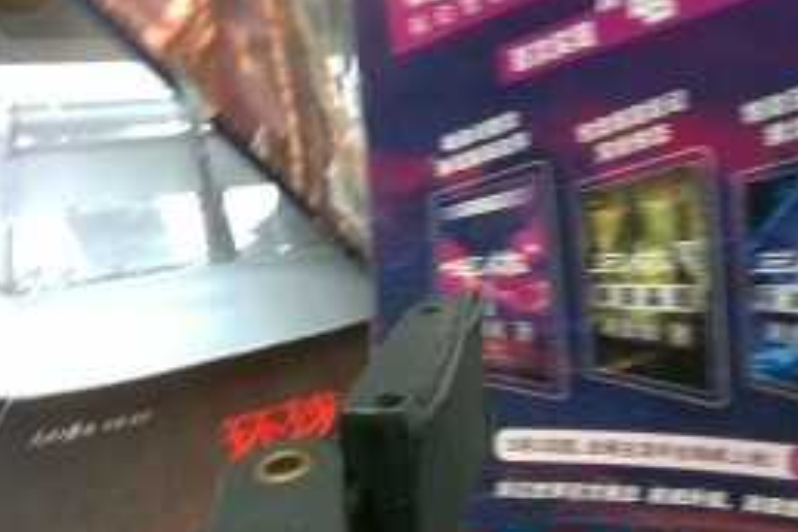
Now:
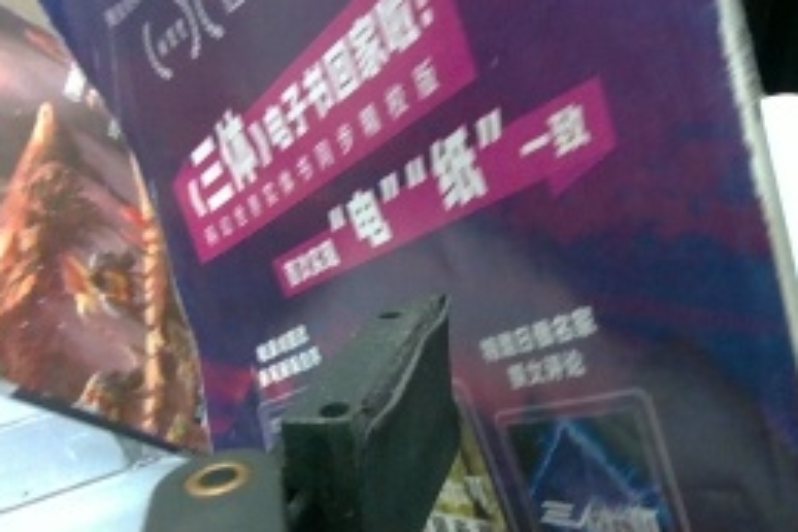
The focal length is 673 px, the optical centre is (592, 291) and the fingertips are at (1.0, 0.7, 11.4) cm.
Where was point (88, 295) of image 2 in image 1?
[246, 60]
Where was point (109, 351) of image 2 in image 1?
[267, 112]
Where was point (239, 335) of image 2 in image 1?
[424, 125]
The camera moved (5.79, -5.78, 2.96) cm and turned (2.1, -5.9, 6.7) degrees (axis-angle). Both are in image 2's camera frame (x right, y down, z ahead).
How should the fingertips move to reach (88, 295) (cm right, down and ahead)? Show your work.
Same point in image 1: (246, 60)
Lens distortion: small
With the camera's turn undone = (246, 60) rotated by (-2.1, 5.9, -6.7) degrees = (311, 133)
Parallax in x = 311 - 88 = 223 px
Pixels from centre = 311 - 592 = -281 px
Depth = (focal length * move right - pixels from centre * move ahead) / parallax = (673 * 5.79 - (-281) * 2.96) / 223 = (3896.67 - (-831.76)) / 223 = 4728.43 / 223 = 21.2 cm
Right of the camera: about -16.1 cm
Down from the camera: about 0.1 cm
Offset = (right, down, depth) - fingertips = (-16.1, 0.1, 21.2) - (1.0, 0.7, 11.4) = (-17.1, -0.6, 9.8) cm
Between the fingers? no
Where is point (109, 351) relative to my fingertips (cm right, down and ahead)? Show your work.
Same point in image 1: (267, 112)
Lens distortion: small
With the camera's turn undone = (267, 112) rotated by (-2.1, 5.9, -6.7) degrees = (335, 178)
Parallax in x = 335 - 109 = 226 px
Pixels from centre = 335 - 592 = -257 px
Depth = (focal length * move right - pixels from centre * move ahead) / parallax = (673 * 5.79 - (-257) * 2.96) / 226 = (3896.67 - (-760.72)) / 226 = 4657.39 / 226 = 20.6 cm
Right of the camera = (x - centre x) * depth / focal length = (109 - 592) * 20.6 / 673 = -14.8 cm
Down from the camera = (y - centre y) * depth / focal length = (351 - 291) * 20.6 / 673 = 1.8 cm
Offset = (right, down, depth) - fingertips = (-14.8, 1.8, 20.6) - (1.0, 0.7, 11.4) = (-15.8, 1.1, 9.2) cm
Between the fingers? no
